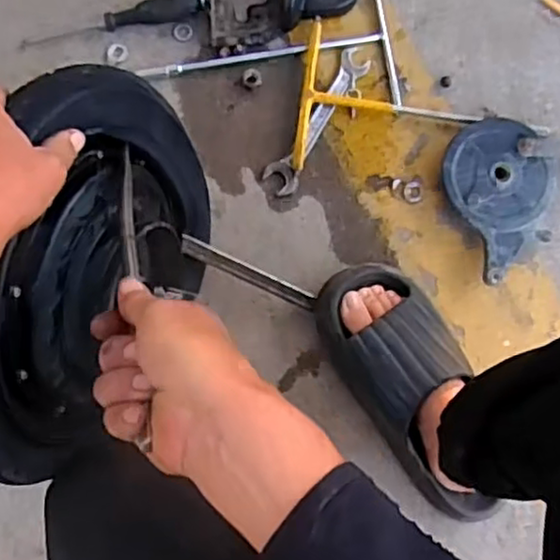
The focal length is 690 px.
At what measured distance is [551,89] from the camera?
0.778 m

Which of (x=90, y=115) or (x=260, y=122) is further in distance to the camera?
(x=260, y=122)

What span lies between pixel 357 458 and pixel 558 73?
0.490m

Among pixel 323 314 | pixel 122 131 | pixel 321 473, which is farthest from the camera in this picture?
pixel 323 314

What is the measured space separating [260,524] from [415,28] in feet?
2.072

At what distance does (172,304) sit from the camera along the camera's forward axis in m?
0.364

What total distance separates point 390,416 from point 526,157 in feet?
1.032

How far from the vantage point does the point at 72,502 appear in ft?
1.804

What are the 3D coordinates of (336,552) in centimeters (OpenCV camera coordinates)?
(2.5, 11.8, 30.3)

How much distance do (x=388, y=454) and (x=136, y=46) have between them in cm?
52.8

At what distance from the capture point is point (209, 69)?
771 mm

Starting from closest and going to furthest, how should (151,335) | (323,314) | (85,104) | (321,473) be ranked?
1. (321,473)
2. (151,335)
3. (85,104)
4. (323,314)

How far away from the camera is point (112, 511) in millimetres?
525

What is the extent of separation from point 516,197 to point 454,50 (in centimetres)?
18.9

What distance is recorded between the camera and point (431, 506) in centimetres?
74.4

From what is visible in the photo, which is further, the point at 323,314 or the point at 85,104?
the point at 323,314

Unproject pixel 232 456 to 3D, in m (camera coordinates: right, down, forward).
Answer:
(-0.022, 0.082, 0.326)

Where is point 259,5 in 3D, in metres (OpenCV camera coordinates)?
(-0.023, -0.316, 0.781)

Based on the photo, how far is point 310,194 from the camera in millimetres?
762

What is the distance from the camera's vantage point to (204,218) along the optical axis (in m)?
0.707

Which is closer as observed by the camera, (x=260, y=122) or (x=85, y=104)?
(x=85, y=104)

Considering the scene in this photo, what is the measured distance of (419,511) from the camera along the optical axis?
2.460ft

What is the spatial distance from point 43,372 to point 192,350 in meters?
0.221
